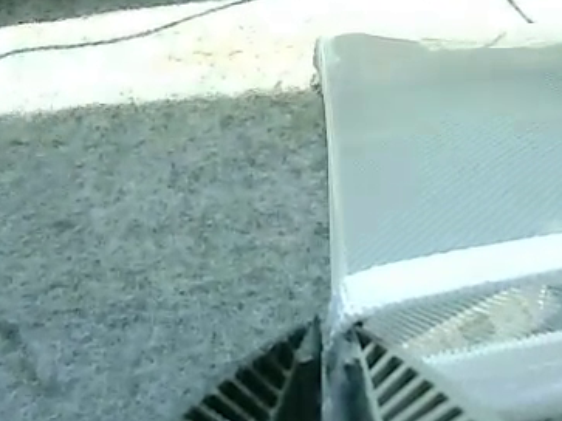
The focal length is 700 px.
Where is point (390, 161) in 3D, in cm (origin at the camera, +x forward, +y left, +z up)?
(23.6, -3.7, 1.7)

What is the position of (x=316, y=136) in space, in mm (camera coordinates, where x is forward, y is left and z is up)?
(286, -15, 30)

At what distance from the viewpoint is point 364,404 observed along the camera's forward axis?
0.107 m

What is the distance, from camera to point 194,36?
33.8 centimetres

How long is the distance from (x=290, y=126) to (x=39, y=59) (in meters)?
0.127

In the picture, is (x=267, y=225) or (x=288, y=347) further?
(x=267, y=225)

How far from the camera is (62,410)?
0.224m

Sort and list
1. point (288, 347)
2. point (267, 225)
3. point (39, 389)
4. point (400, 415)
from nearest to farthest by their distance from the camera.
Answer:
point (400, 415) < point (288, 347) < point (39, 389) < point (267, 225)

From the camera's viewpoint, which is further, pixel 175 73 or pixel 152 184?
pixel 175 73

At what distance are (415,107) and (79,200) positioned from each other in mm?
134

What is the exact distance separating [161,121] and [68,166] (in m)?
0.042

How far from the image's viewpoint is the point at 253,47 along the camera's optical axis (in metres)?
0.328

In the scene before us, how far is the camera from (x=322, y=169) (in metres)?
0.275

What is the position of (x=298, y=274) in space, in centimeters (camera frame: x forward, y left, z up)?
(24.6, -0.6, -2.3)

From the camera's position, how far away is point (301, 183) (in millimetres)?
272

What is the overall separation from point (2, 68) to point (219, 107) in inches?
4.20

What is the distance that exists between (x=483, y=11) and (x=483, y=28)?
0.013m

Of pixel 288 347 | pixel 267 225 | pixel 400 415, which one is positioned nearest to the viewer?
pixel 400 415

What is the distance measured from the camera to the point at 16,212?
0.279 meters

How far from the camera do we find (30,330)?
24.5 cm

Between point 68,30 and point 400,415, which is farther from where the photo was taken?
point 68,30

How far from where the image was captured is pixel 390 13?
0.334 m
